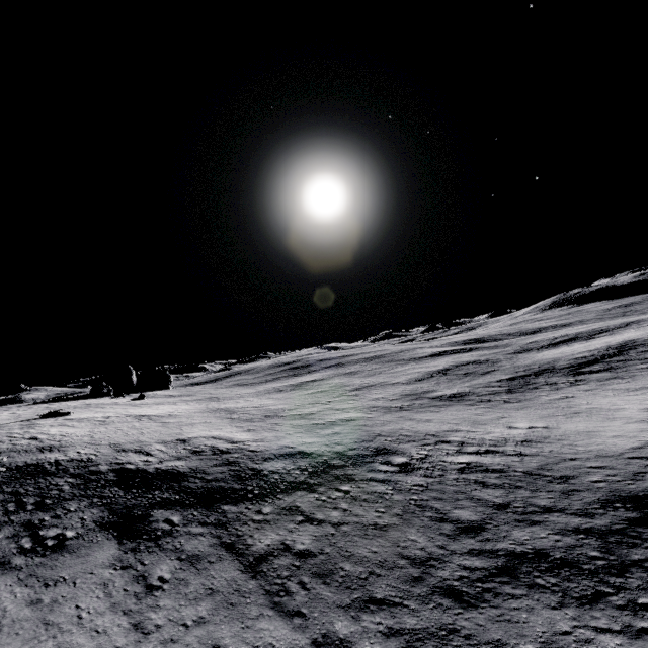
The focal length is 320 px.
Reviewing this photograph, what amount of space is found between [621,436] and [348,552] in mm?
16001

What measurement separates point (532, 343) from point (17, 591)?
6967 centimetres

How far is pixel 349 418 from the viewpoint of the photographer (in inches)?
1185

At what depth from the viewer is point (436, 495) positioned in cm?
1500

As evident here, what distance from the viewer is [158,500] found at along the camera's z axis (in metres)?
17.6

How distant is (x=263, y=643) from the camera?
30.0ft

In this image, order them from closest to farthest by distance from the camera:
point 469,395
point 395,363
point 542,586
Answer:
point 542,586 < point 469,395 < point 395,363

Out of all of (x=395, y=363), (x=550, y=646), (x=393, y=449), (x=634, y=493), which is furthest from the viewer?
(x=395, y=363)

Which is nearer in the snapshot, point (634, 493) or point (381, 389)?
point (634, 493)

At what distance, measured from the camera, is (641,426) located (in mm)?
18047

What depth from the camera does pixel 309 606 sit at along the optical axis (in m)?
10.1

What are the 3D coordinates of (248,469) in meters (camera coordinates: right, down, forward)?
(-4.82, 9.28, 20.70)

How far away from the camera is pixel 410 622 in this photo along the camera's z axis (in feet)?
29.9

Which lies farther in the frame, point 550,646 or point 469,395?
point 469,395

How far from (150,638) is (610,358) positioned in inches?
1718

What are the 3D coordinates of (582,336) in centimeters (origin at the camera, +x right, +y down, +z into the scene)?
(4284, 210, 5366)

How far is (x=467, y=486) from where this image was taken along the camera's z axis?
50.3ft

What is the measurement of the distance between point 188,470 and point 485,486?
1765 cm

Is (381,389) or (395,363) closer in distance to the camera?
(381,389)

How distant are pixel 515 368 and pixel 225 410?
123 ft

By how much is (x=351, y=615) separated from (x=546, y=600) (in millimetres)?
5471

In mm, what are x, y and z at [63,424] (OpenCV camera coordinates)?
(-26429, 10212, 32844)

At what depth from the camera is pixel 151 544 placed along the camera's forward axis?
14117 millimetres
